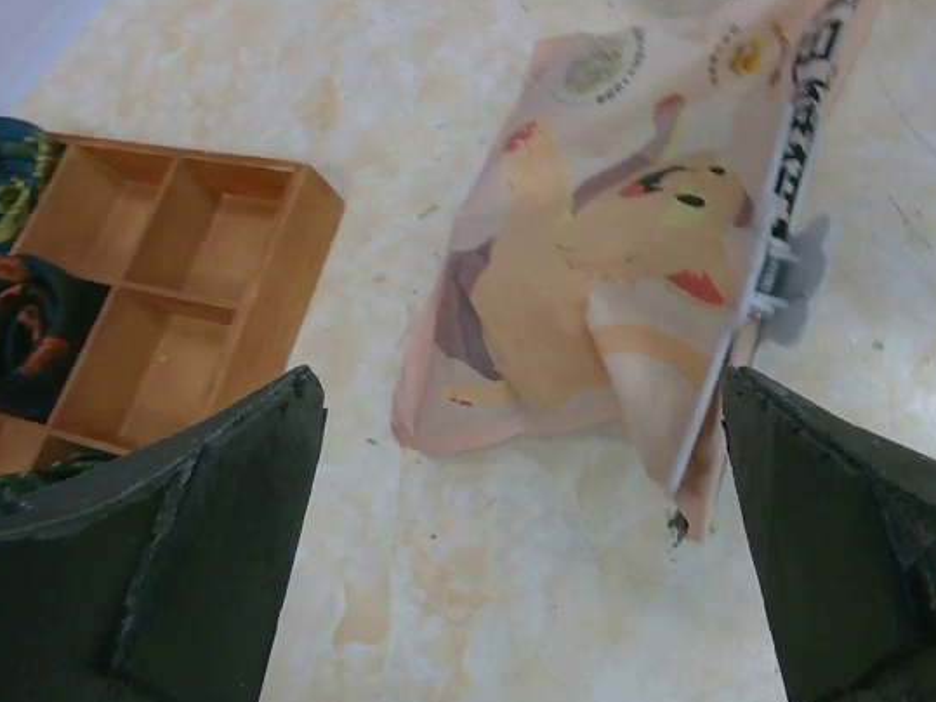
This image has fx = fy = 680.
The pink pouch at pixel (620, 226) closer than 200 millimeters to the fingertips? Yes
